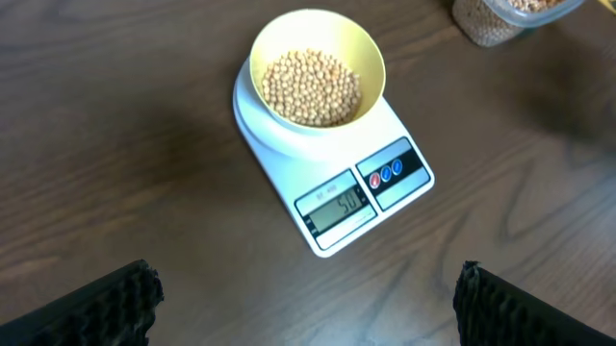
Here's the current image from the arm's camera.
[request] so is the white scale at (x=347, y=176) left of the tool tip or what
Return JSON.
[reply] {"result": false}
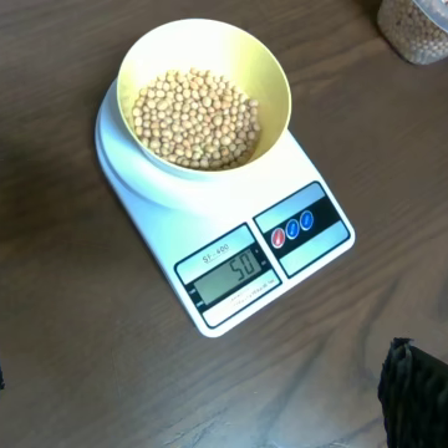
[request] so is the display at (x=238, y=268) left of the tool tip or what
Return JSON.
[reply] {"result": false}
